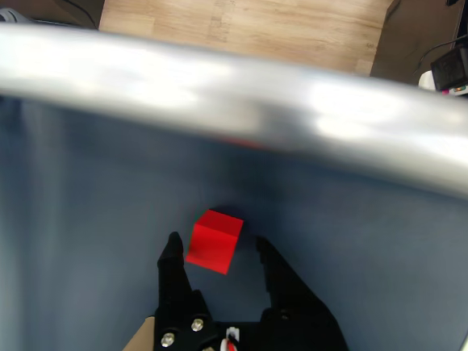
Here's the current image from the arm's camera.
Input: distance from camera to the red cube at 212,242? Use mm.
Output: 126 mm
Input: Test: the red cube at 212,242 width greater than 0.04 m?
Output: No
